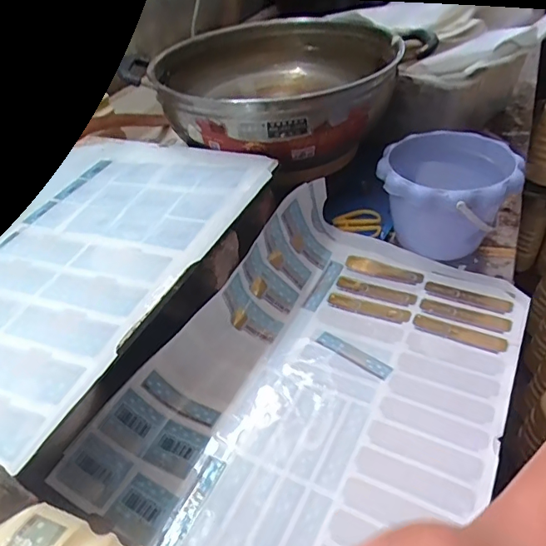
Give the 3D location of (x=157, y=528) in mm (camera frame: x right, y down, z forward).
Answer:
(-91, 202, 384)

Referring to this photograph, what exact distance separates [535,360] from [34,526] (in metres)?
1.10

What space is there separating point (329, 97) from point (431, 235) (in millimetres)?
196

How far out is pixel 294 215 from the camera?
0.57 m

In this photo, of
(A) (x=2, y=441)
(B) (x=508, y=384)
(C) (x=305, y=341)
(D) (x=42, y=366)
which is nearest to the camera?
(A) (x=2, y=441)

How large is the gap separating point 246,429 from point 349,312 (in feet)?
0.60

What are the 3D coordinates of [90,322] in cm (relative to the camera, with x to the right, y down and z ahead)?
(-14.5, 3.9, 38.4)

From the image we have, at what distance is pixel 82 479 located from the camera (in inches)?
15.92

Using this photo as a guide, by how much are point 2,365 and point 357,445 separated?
11.47 inches

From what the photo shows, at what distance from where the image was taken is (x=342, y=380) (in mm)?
475

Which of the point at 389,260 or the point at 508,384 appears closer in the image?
the point at 508,384

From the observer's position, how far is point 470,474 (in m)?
0.39

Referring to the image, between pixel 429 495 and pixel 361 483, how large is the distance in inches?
2.08

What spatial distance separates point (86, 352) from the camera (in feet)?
1.18

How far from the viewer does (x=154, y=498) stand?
0.40 meters

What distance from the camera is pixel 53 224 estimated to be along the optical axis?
0.50m

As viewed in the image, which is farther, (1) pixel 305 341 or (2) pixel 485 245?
(2) pixel 485 245

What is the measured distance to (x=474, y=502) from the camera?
378mm

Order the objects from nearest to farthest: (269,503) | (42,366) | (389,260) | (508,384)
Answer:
(42,366) < (269,503) < (508,384) < (389,260)

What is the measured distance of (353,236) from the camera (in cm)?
62.2

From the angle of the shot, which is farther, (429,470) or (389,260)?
(389,260)

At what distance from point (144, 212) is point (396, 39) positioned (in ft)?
1.24

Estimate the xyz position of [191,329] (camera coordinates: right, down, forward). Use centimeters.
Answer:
(-8.1, 5.6, 48.1)
